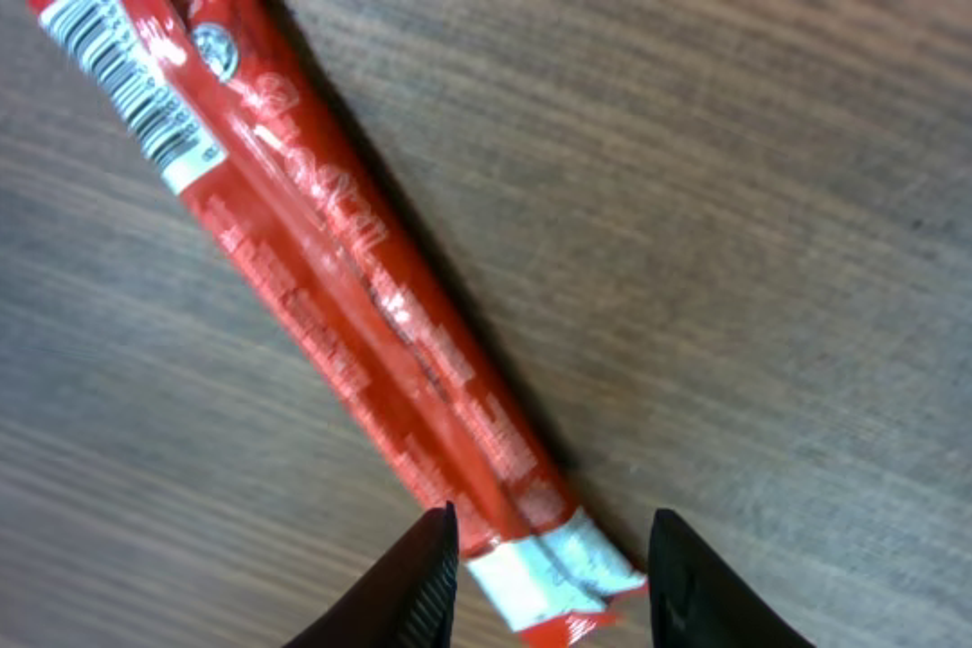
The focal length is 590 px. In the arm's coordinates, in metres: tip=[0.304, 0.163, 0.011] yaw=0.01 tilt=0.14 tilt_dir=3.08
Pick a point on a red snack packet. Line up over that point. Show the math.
Red snack packet: at (195, 71)
Going straight down, the gripper lands at: (565, 468)
Gap right in the picture ≈ -0.058 m
Gap up in the picture ≈ 0.070 m
Picture right, in the arm's axes = (cos(yaw), sin(yaw)) = (cos(0.01), sin(0.01)) = (1.000, 0.010)
Picture up, in the arm's axes = (-sin(yaw), cos(yaw)) = (-0.010, 1.000)
Move = gap right * picture right + gap up * picture up = -0.058 * (1.000, 0.010) + 0.070 * (-0.010, 1.000) = (-0.059, 0.069) m
Target = tip + move = (0.304, 0.163) + (-0.059, 0.069) = (0.245, 0.232) m
Length of the move = sqrt((-0.059)^2 + 0.069^2) = 0.091 m
Lined up already (within 0.02 m)? 0.091 >= 0.02, so no
